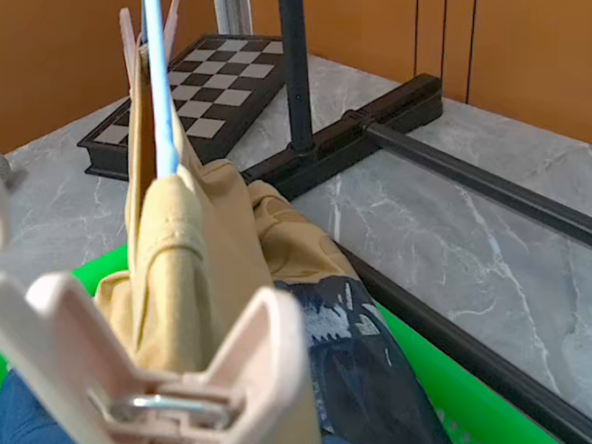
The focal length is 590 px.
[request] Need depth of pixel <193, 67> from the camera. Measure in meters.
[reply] 0.803 meters
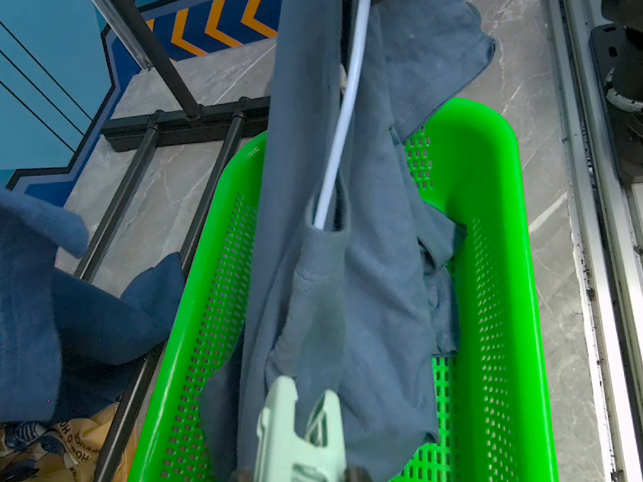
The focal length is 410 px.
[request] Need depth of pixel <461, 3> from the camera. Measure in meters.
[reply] 0.286 meters
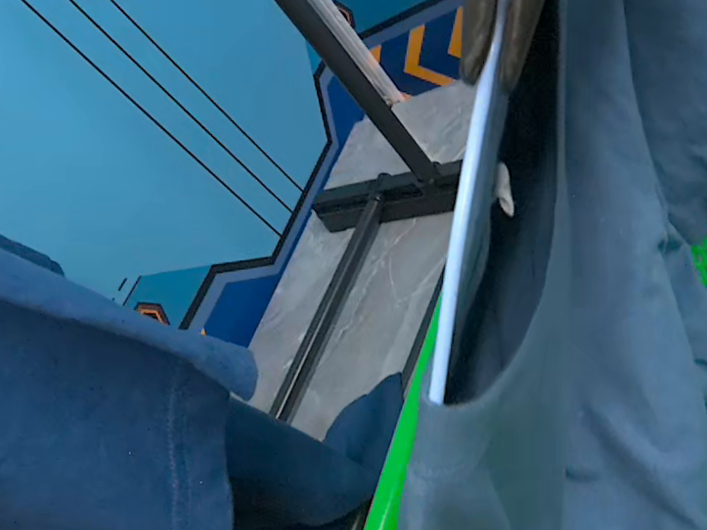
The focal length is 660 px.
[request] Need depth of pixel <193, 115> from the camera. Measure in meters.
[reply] 0.833 meters
